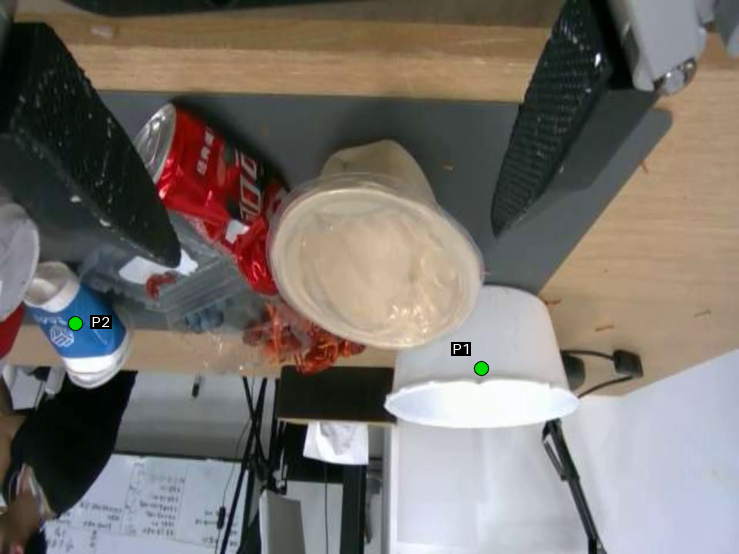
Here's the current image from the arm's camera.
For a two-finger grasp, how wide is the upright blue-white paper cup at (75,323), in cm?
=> ~8.2 centimetres.
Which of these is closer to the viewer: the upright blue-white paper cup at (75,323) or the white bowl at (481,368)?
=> The white bowl.
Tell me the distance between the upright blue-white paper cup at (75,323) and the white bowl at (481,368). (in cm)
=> ~46.9 centimetres.
